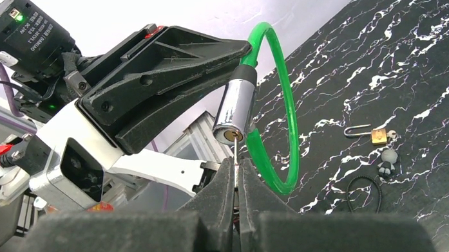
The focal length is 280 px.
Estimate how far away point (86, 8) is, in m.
0.566
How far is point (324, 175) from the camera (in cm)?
56.0
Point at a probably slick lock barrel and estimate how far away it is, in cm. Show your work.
Location: (233, 118)
Edge pixels: (221, 100), (251, 109)
Size in the image = sqrt((251 - 221)^2 + (109 - 100)^2) = 31 px
Physical size ≈ 1.9 cm
Depth = focal length * physical size / size in the image = 280 * 1.9 / 31 = 17.2 cm
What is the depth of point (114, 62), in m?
0.221
